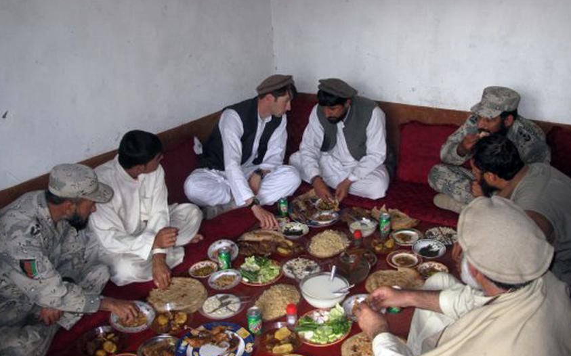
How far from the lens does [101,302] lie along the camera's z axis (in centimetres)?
293

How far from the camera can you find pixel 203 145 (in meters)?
4.87

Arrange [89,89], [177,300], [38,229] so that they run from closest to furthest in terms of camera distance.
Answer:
[38,229], [177,300], [89,89]

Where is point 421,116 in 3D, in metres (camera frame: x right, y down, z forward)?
(1.44, -0.65, 4.96)

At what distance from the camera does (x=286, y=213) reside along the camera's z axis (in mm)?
4335

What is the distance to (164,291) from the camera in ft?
10.9

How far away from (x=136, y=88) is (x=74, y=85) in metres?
0.63

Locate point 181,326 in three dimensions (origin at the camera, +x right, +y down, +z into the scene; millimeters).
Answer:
(-660, 946, 2987)

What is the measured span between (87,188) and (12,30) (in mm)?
1367

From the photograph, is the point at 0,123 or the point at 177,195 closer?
the point at 0,123

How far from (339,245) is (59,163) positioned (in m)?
2.31

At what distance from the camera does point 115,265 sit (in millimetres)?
3391

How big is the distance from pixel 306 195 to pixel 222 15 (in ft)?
7.08

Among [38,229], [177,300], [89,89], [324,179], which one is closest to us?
[38,229]

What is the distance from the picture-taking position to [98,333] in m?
2.90

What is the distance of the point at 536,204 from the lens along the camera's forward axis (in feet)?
8.76

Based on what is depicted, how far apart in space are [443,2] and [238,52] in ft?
7.36

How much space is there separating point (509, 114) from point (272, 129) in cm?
213

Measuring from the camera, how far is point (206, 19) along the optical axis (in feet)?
15.9

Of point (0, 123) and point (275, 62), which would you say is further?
point (275, 62)

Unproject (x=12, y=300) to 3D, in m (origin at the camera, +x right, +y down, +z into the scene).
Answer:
(-1.63, 0.74, 2.80)

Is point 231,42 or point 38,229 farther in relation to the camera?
point 231,42

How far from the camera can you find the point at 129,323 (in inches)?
118
